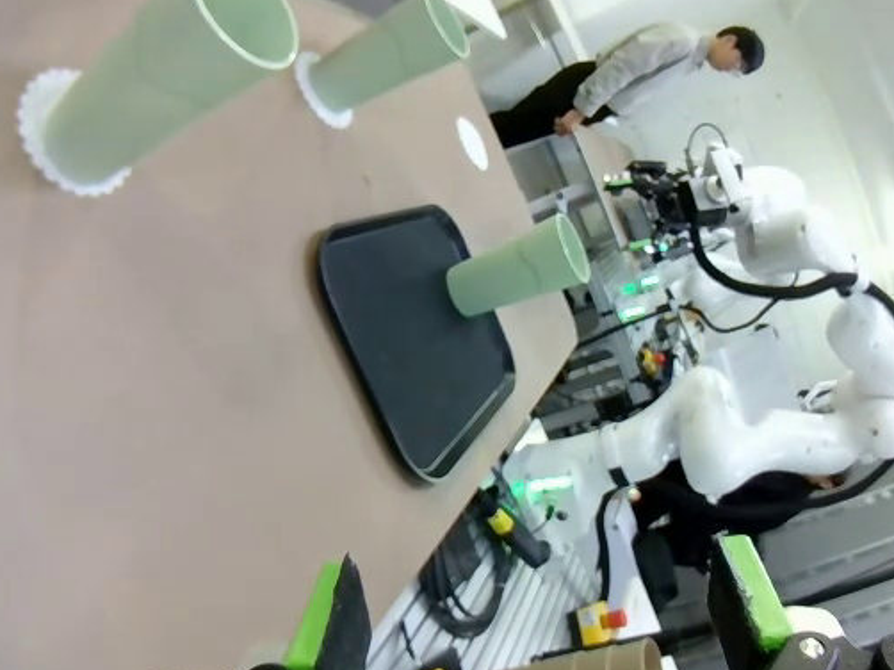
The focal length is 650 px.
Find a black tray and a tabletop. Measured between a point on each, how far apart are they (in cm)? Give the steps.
Black tray: pixel (399, 341), depth: about 65.0 cm
Tabletop: pixel (146, 412), depth: about 35.3 cm
Difference across the image: about 12.0 cm
Depth difference = 65.0 - 35.3 = 29.7 cm
Distance = sqrt(difference across the image^2 + depth difference^2) = sqrt(12.0^2 + 29.7^2) = 32.0 cm
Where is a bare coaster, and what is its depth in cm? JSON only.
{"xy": [472, 143], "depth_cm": 108.1}
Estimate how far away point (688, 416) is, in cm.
105.2
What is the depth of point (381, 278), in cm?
66.1
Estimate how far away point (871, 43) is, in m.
3.43
